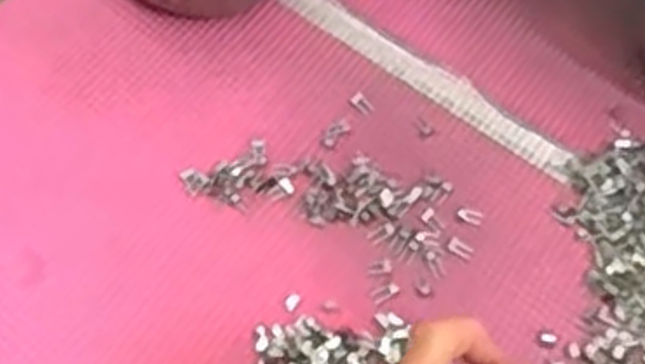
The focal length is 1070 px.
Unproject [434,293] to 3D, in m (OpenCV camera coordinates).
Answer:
(0.043, 0.043, 0.427)

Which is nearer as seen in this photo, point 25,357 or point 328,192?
point 25,357

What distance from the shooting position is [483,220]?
446 mm

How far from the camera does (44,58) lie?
45.2 centimetres

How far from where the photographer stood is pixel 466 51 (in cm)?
48.9

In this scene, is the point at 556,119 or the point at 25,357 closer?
the point at 25,357

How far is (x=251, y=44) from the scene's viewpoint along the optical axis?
1.548 feet

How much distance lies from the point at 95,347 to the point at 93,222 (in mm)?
50

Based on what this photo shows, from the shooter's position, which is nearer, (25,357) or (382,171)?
(25,357)

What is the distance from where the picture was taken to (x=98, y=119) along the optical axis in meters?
0.440

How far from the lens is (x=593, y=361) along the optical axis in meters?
0.420

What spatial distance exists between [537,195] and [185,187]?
14.6cm

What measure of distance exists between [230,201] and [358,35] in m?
0.103

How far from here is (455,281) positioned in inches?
16.97

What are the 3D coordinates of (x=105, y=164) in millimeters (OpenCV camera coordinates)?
(-88, -7, 430)

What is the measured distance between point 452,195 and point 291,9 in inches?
4.40

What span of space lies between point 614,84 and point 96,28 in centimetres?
23.0

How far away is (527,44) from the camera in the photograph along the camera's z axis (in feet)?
1.620

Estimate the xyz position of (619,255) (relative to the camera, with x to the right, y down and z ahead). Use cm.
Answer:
(11.8, 2.9, 44.2)

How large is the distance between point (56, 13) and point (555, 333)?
0.248m

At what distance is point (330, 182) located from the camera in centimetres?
44.2
